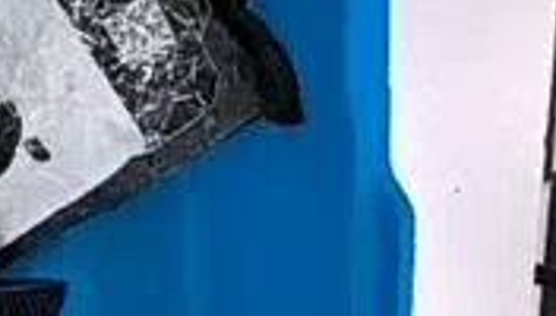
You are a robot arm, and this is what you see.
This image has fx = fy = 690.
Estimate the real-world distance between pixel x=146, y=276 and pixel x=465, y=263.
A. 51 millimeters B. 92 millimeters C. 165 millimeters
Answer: C
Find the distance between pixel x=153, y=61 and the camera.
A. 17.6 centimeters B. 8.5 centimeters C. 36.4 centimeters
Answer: A
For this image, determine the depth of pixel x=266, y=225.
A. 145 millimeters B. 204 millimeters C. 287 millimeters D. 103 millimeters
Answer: B
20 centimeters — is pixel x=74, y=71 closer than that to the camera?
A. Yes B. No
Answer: A
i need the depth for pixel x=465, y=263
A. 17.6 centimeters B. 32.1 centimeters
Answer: B
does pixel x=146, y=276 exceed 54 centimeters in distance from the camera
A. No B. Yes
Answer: A
